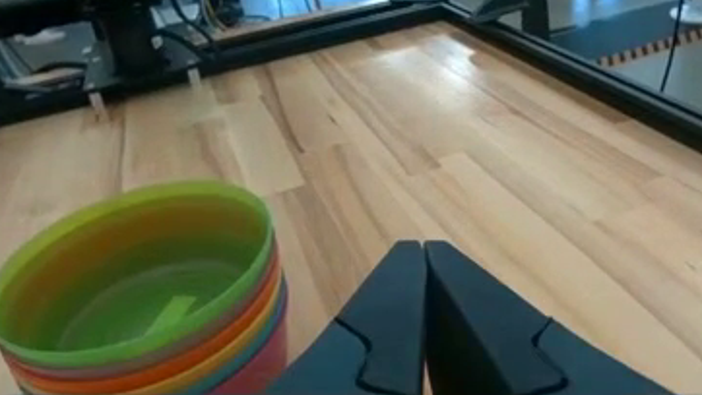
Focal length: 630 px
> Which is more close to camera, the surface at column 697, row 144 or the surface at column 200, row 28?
surface at column 697, row 144
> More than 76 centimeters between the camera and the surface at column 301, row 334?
no
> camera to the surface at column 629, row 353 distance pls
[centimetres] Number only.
29.1
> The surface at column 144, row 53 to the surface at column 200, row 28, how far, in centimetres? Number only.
8.0
